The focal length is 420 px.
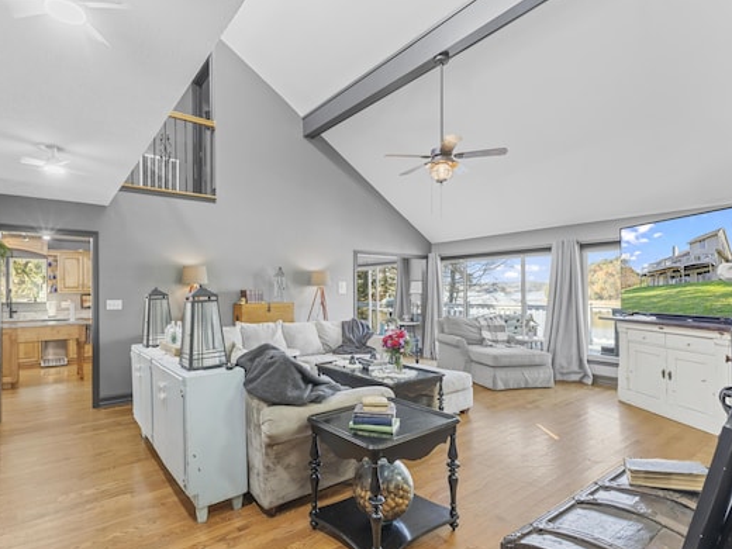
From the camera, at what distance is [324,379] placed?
8.61 ft

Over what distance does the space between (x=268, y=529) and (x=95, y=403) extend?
3367 mm

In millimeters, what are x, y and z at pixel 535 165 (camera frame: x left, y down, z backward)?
(-2136, -1382, -5475)

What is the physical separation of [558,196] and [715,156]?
5.51 ft

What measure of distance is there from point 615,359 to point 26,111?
22.4 ft

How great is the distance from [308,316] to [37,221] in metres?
3.69

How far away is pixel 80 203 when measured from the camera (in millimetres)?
4573

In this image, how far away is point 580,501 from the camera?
1368 millimetres

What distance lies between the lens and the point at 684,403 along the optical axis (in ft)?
14.1

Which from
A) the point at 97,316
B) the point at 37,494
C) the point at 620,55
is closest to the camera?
the point at 37,494

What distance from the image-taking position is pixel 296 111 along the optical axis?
664 centimetres

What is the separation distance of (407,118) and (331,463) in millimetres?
4627

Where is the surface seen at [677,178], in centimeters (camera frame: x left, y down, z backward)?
(-339, -105, -481)

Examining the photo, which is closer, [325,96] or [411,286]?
[325,96]

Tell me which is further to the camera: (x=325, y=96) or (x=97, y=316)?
(x=325, y=96)

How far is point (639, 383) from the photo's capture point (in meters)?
4.84

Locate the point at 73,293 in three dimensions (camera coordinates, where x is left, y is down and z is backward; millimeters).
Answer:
(5164, 335, -7041)

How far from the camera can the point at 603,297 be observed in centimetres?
628

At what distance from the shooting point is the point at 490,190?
6241 millimetres

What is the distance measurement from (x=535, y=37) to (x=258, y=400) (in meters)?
4.07

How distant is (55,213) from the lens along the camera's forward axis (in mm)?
4398

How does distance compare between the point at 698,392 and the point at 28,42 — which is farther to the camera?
the point at 698,392

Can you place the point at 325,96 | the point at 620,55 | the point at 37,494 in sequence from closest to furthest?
1. the point at 37,494
2. the point at 620,55
3. the point at 325,96
